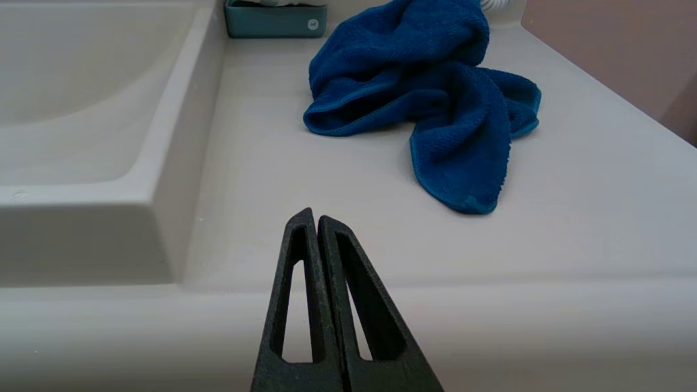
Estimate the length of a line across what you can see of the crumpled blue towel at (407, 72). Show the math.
Actual size ≈ 17.6 cm
Edge pixels: (333, 32), (522, 135)
Size in the image = √((522 - 333)² + (135 - 32)²) = 215 px
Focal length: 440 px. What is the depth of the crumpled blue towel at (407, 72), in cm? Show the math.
Depth = focal length · actual size / size in the image = 440 · 17.6 / 215 = 36.0 cm
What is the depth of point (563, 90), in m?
0.410
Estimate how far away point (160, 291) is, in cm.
22.6
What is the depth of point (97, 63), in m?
0.447
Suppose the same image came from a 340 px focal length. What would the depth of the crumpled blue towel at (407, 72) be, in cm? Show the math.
Depth = focal length · actual size / size in the image = 340 · 17.6 / 215 = 27.8 cm
